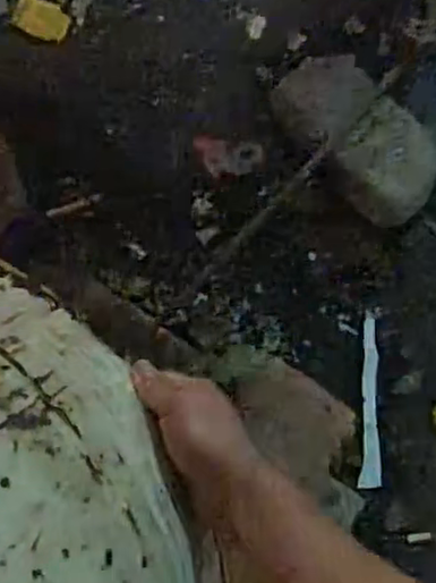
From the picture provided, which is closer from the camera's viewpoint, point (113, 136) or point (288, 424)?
point (288, 424)

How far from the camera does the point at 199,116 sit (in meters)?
0.908

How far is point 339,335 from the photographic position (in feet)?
2.847

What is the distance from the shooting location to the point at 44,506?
383mm

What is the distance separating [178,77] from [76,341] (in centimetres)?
50.8

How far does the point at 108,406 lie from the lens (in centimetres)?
48.9

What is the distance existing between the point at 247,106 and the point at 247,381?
401mm

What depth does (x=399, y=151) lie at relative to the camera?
873 millimetres

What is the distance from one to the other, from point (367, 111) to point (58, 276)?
405 mm

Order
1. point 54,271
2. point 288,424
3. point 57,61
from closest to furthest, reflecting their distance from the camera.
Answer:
point 288,424 → point 54,271 → point 57,61

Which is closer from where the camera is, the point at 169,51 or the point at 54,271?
the point at 54,271

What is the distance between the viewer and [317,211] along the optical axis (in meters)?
0.882

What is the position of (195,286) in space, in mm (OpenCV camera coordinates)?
(-26, -6, 853)

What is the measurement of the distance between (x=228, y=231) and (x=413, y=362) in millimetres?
272

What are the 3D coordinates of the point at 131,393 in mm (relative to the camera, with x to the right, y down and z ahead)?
(-60, 71, 515)

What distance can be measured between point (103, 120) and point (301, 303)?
0.332 m

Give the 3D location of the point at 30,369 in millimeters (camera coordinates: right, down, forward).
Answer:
(-116, 48, 459)

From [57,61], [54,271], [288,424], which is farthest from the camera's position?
[57,61]

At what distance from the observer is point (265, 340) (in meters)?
0.859

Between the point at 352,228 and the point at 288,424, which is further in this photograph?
the point at 352,228

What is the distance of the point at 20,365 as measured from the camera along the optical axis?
45.3cm

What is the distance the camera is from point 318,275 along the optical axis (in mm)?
878

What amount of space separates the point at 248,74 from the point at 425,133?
0.228 m
